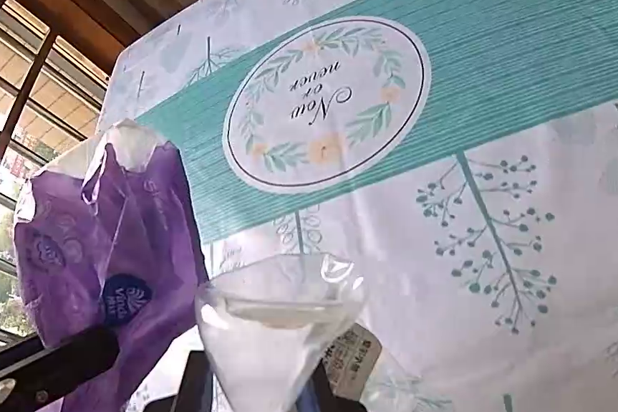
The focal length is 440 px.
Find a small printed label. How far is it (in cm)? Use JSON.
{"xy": [126, 294], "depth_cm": 15.7}
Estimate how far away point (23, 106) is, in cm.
75.3
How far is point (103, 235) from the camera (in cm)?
15.8
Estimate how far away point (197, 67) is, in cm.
50.2
